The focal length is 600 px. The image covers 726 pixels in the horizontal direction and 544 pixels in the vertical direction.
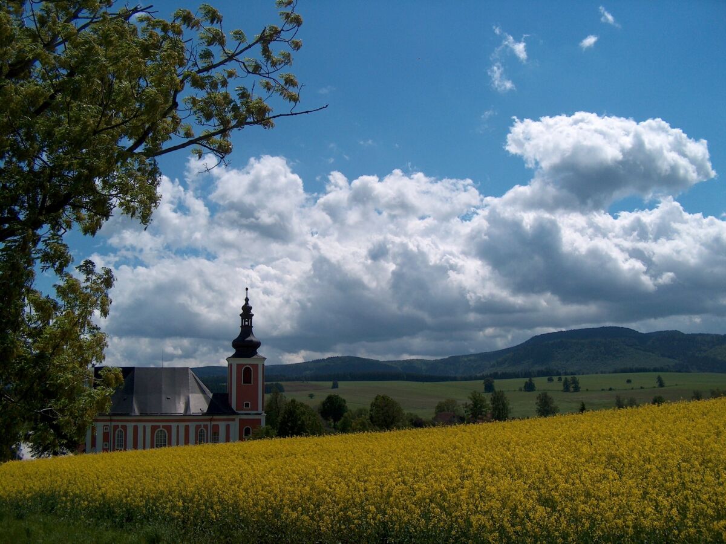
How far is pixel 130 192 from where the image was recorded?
28.8ft

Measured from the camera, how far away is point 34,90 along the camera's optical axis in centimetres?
815

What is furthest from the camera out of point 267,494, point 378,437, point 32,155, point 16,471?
point 16,471

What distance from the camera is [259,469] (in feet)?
50.2

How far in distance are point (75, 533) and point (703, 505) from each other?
1307cm

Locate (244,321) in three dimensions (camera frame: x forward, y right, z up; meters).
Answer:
(69.25, -13.63, -5.65)

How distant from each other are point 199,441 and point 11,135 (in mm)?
60733

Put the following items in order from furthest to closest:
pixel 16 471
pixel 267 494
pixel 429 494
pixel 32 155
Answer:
1. pixel 16 471
2. pixel 267 494
3. pixel 429 494
4. pixel 32 155

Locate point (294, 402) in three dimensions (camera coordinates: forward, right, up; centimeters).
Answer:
(6481, -730, -1405)

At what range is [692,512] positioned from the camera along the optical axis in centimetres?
834

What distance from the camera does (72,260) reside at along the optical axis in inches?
367

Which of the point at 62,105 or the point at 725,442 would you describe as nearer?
the point at 62,105

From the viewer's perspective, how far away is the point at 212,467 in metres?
16.9

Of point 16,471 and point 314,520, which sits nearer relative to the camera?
point 314,520

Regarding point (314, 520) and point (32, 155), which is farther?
point (314, 520)

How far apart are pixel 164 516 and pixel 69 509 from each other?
4555 millimetres

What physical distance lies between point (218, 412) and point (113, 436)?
1071 cm

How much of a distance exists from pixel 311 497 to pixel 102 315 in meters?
5.79

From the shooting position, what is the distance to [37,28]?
9.16m

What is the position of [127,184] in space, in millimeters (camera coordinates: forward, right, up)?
(8703, -3394, 1259)

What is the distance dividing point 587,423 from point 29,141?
14221 mm

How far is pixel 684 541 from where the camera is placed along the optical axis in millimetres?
7832

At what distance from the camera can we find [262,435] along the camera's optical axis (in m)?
55.3
